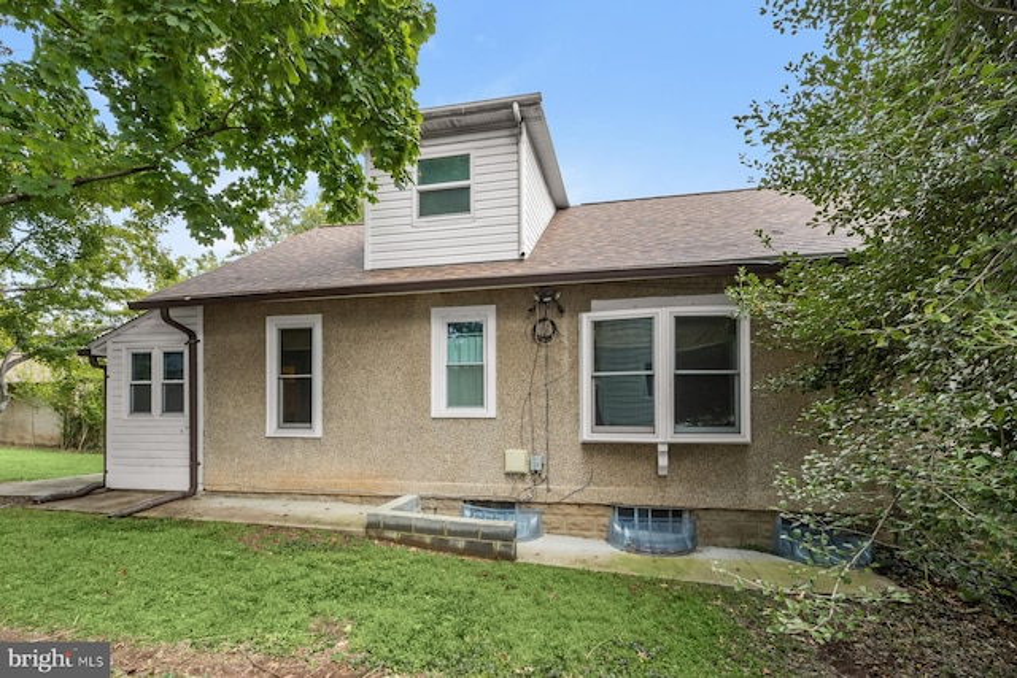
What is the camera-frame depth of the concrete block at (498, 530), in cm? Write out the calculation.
Opposite edges: (481, 530), (516, 532)
Actual size across the line of sight ~ 37.2 cm
Size in pixels = sqrt((516 - 481)**2 + (532 - 530)**2) = 35 px
Focal length ~ 450 px
Depth = focal length * actual size / size in pixels = 450 * 37.2 / 35 = 478.3 cm
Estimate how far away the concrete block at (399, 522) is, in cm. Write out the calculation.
Opposite edges: (383, 516), (416, 517)
Actual size across the line of sight ~ 37.5 cm
Size in pixels = sqrt((416 - 383)**2 + (517 - 516)**2) = 33 px
Depth = focal length * actual size / size in pixels = 450 * 37.5 / 33 = 511.4 cm
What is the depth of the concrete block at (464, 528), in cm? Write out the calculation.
Opposite edges: (445, 526), (479, 530)
Actual size across the line of sight ~ 37.1 cm
Size in pixels = sqrt((479 - 445)**2 + (530 - 526)**2) = 34 px
Depth = focal length * actual size / size in pixels = 450 * 37.1 / 34 = 491.0 cm
